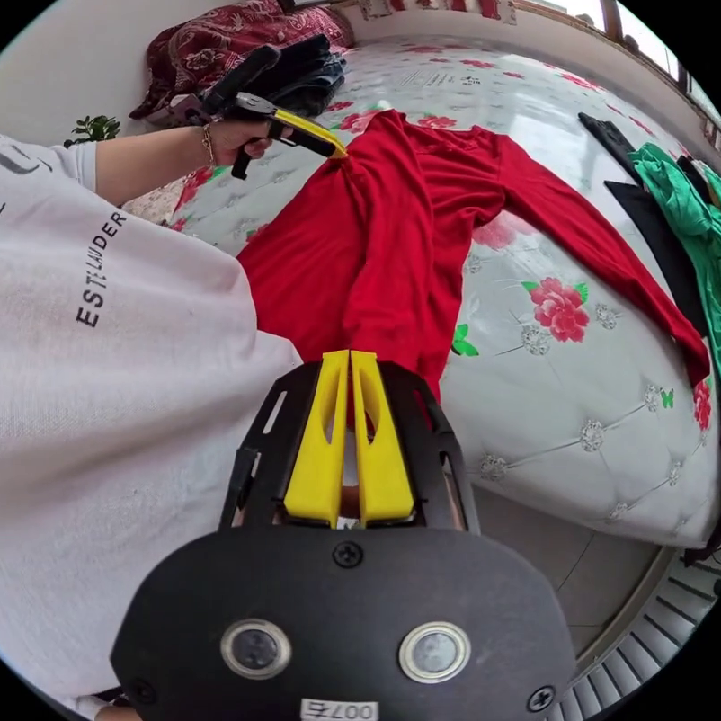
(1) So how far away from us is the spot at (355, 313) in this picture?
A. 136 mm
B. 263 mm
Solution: B.
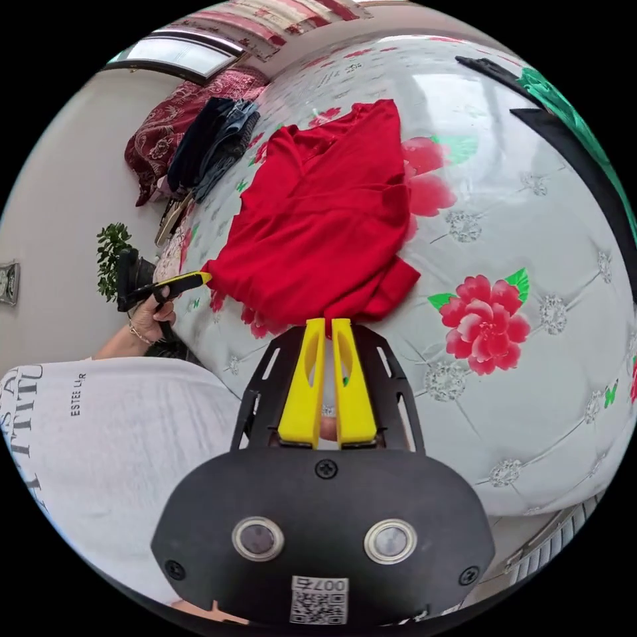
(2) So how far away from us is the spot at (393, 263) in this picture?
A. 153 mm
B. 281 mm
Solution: A.
